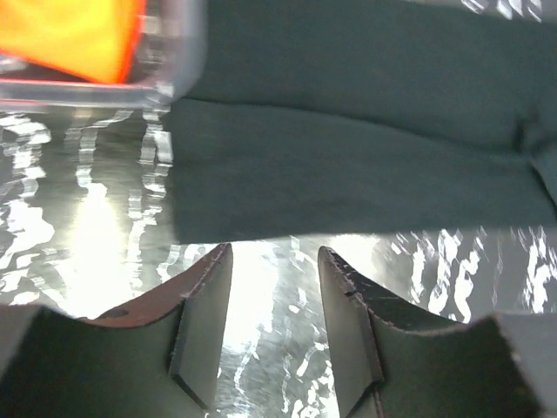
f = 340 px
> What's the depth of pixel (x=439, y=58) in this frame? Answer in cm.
37.4 cm, roughly.
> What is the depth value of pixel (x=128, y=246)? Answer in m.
About 0.305 m.
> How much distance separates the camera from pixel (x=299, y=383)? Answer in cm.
It's roughly 37.5 cm from the lens.
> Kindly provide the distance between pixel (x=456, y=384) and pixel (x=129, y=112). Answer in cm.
My estimate is 31.2 cm.
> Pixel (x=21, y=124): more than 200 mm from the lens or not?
yes
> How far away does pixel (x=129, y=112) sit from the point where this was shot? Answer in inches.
Its depth is about 11.5 in.
